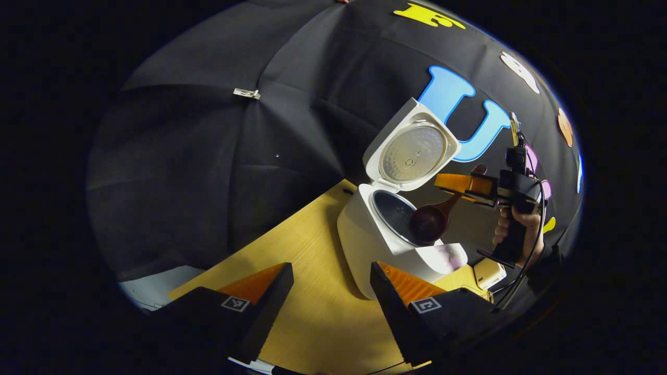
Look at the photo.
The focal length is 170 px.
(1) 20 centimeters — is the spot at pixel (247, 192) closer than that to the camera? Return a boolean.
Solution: False
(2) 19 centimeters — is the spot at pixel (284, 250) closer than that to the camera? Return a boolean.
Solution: False
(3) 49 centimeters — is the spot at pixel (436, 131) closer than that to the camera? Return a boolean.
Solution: True
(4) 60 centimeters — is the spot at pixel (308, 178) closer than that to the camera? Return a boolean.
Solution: False
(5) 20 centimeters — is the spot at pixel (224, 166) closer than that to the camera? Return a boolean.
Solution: False
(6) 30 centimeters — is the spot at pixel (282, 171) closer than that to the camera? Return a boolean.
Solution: False
